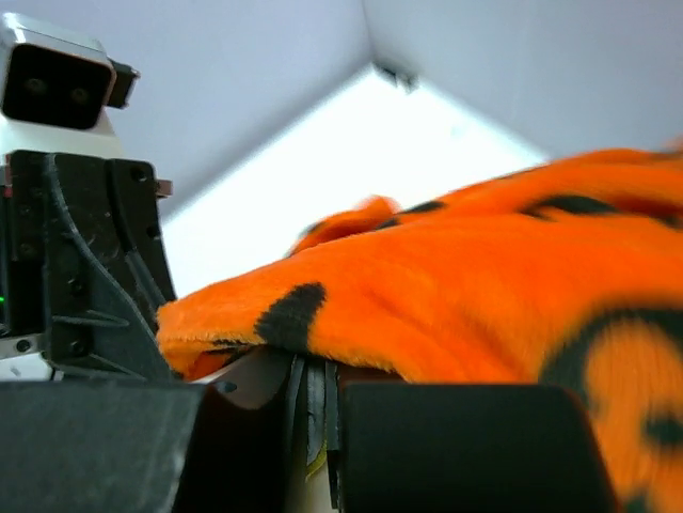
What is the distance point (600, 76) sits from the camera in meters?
0.513

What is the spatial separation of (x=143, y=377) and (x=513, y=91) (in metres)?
0.673

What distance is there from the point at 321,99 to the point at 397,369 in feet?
2.817

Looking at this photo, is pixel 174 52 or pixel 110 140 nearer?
pixel 110 140

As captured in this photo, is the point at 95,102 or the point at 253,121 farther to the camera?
the point at 253,121

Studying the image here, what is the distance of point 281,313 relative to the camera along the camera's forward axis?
0.102 metres

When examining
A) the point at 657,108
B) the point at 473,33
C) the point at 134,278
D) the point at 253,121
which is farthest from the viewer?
the point at 253,121

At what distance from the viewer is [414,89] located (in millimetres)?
800

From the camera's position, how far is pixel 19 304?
0.193 metres

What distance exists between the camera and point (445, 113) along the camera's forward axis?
2.466 feet

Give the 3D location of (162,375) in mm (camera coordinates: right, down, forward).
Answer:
(-74, 47, 172)

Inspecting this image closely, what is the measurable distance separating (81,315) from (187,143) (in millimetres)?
672

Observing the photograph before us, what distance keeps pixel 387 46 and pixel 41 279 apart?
2.732 feet

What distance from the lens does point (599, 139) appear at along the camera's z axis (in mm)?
577

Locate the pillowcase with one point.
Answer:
(480,278)

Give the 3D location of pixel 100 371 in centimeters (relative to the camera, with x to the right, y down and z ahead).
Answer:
(-10.9, 4.9, 18.7)

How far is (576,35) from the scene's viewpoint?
0.503 m

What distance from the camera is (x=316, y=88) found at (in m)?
0.882
